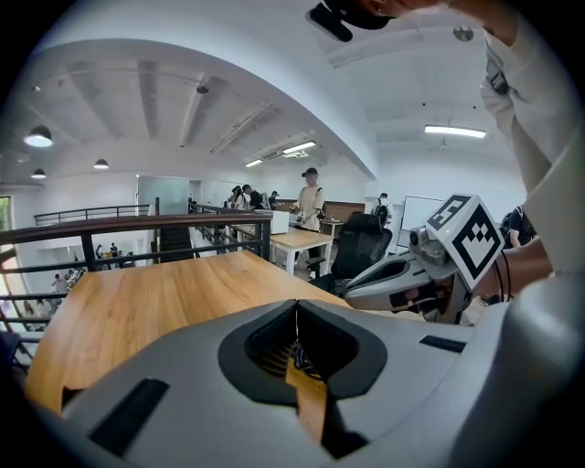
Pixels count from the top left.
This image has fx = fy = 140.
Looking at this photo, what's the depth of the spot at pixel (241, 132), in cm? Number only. 343.1
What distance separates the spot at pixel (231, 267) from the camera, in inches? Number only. 26.0
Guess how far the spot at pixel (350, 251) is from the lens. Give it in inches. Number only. 50.2
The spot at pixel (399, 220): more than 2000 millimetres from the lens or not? yep
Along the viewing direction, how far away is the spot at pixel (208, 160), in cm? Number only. 476.4
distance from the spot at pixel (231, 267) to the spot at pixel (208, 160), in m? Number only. 6.042
